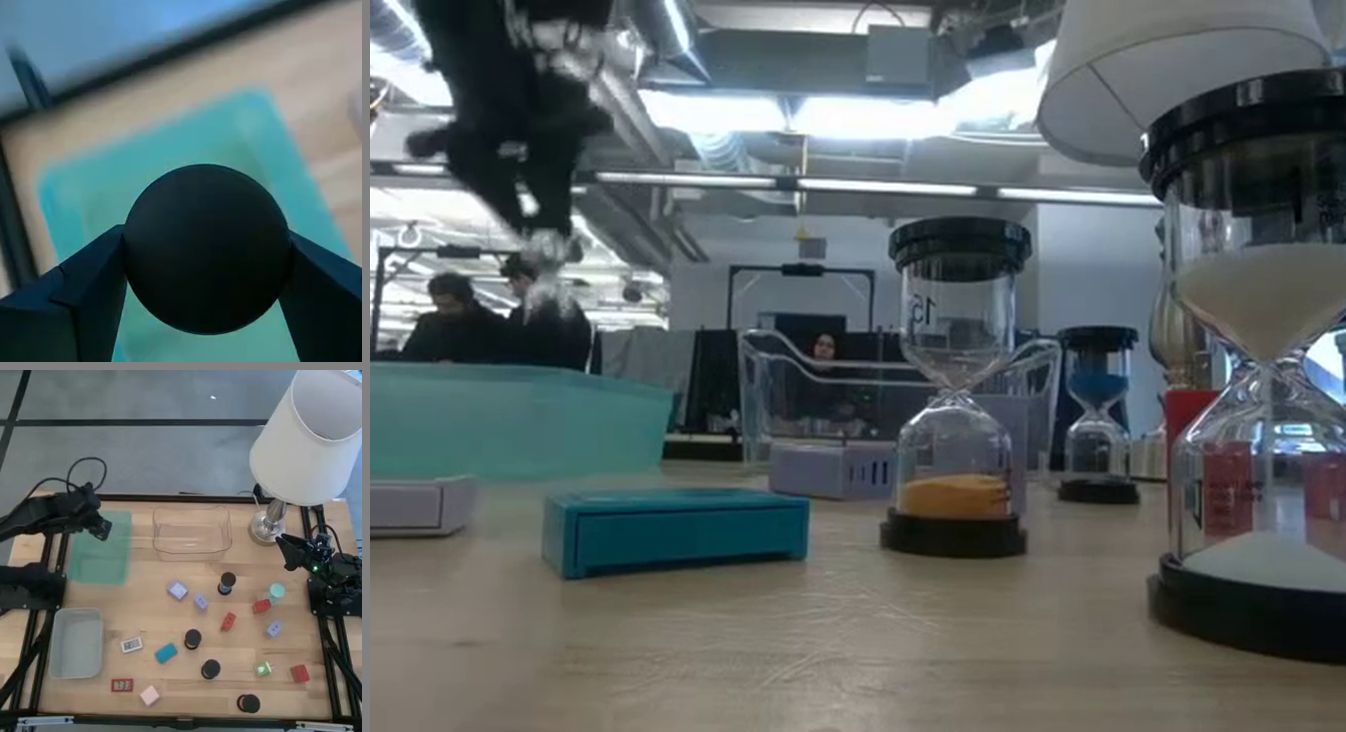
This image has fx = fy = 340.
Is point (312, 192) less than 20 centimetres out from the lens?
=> no
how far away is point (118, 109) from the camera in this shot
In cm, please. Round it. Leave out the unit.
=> 32
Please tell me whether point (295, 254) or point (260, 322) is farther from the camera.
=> point (260, 322)
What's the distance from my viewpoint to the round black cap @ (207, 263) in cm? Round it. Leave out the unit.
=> 9
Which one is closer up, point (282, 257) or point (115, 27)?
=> point (282, 257)
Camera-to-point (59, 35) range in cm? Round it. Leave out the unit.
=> 129
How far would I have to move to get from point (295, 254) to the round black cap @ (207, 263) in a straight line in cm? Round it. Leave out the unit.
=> 2
